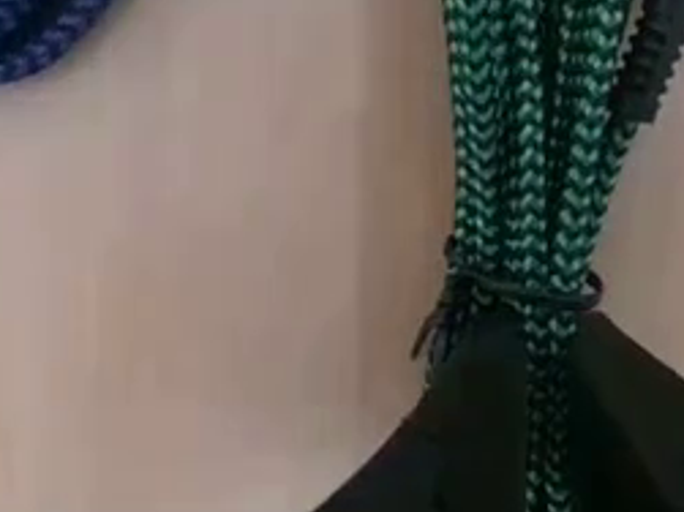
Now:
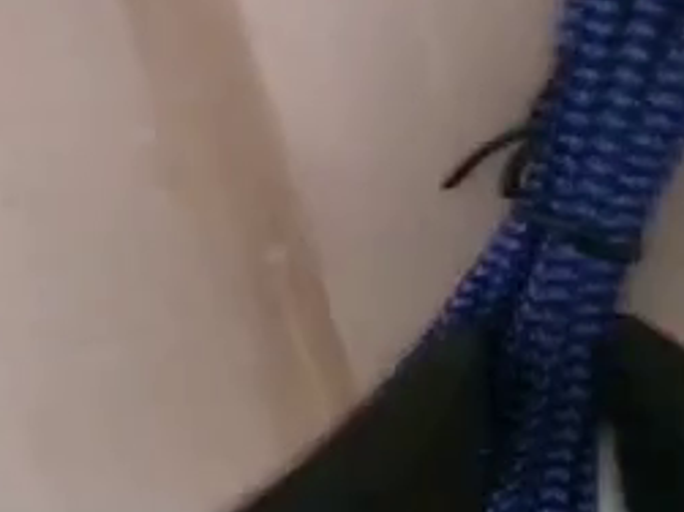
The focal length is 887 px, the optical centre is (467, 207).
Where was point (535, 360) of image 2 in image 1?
moved
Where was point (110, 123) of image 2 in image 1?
out of view
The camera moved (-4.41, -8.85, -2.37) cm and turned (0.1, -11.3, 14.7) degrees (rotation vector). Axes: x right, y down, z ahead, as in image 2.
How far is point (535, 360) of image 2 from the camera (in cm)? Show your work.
Match in image 1: it moved, so can't triangulate
Depth ≈ 9.8 cm
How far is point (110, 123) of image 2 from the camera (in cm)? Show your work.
Match in image 1: out of view, so can't triangulate
Depth ≈ 10.6 cm
